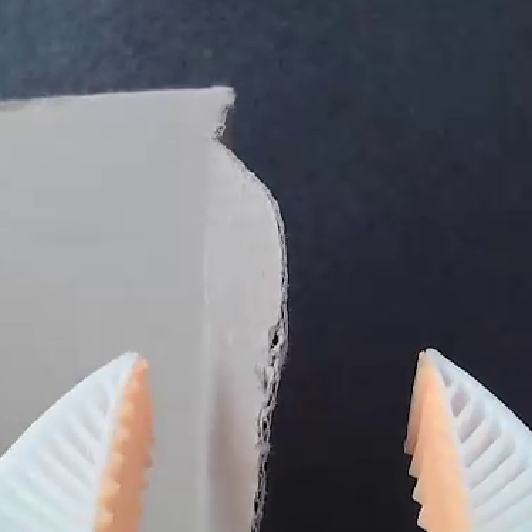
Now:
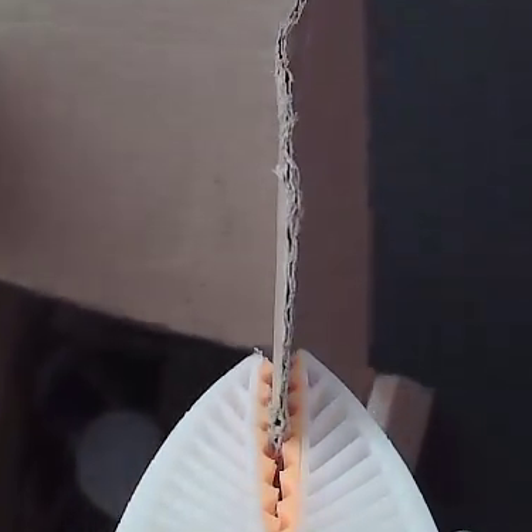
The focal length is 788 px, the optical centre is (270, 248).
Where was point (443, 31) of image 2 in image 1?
[326, 173]
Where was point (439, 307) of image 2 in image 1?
[328, 494]
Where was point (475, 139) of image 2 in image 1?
[364, 303]
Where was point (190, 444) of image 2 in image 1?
moved
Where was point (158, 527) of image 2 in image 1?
on the gripper
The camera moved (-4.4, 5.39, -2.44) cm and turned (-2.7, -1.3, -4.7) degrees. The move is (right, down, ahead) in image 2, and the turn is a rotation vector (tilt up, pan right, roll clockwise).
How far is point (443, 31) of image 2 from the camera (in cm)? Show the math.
In image 1: (326, 173)
Lens distortion: too large to triangulate
Estimated depth ≈ 32.2 cm
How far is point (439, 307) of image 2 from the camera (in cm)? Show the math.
In image 1: (328, 494)
Lens distortion: too large to triangulate
Estimated depth ≈ 29.2 cm
